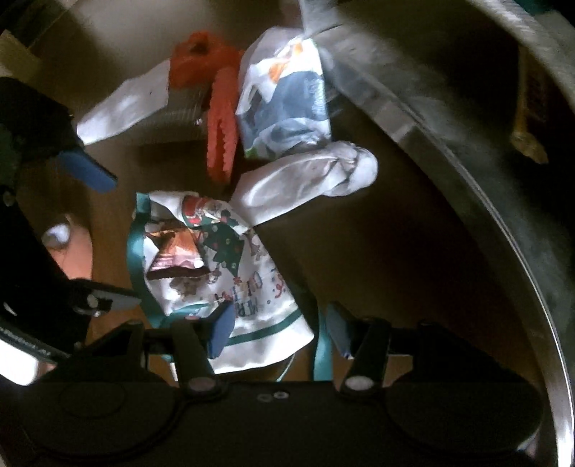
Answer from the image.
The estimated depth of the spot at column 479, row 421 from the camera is 35 millimetres.
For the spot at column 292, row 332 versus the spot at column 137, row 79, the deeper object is the spot at column 137, row 79.
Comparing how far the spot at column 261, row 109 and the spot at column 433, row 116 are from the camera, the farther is the spot at column 261, row 109.
